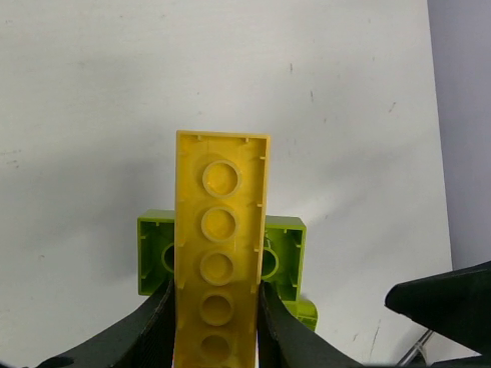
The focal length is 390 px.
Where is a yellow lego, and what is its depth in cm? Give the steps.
Location: (221, 168)
Endpoints: (175, 257), (261, 261)
Apparent size = √((261 - 175)² + (261 - 257)²) = 86 px
True size ≈ 2.9 cm
Depth = focal length · true size / apparent size = 390 · 2.9 / 86 = 13.2 cm
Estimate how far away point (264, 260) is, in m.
0.147
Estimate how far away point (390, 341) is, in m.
0.511
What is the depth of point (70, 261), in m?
0.248
